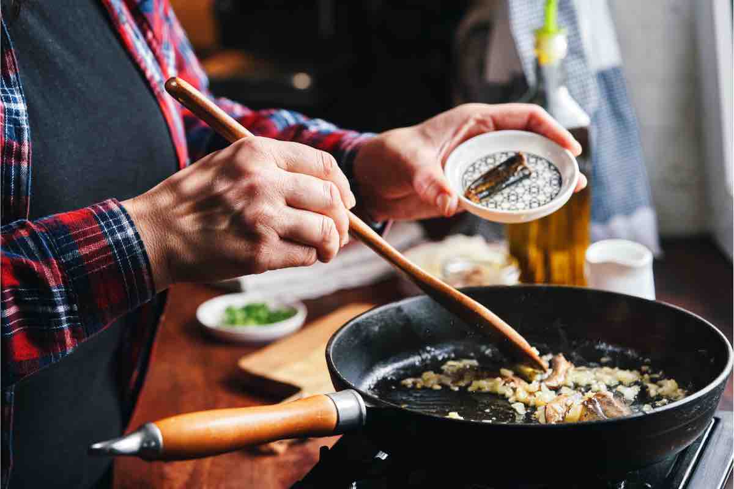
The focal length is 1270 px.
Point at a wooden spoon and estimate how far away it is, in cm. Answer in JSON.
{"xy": [374, 241], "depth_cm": 83.1}
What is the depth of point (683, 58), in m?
1.372
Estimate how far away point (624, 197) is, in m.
1.372
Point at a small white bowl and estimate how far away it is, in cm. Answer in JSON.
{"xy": [511, 145], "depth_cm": 94.9}
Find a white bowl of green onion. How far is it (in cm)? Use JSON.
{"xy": [250, 316], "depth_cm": 116.1}
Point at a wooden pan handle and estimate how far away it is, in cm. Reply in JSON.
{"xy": [239, 426], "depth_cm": 69.7}
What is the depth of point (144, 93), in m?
0.965
